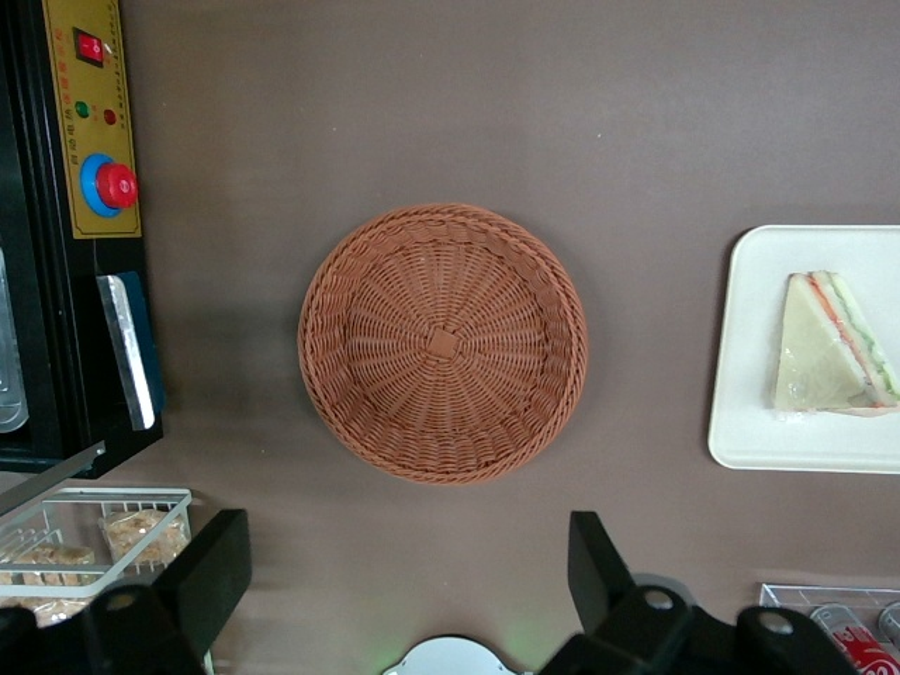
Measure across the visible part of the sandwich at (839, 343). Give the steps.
Physical size ≈ 13.3 cm
Edges: (836, 411), (842, 280)
Apparent size = sqrt((842 - 836)^2 + (411 - 280)^2) = 131 px
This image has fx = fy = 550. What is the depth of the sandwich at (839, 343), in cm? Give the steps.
Depth = focal length * physical size / apparent size = 550 * 13.3 / 131 = 55.8 cm
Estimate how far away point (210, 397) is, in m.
0.644
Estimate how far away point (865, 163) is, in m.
0.525
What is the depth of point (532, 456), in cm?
57.0
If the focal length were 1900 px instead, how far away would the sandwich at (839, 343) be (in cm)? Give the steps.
Depth = focal length * physical size / apparent size = 1900 * 13.3 / 131 = 192.9 cm
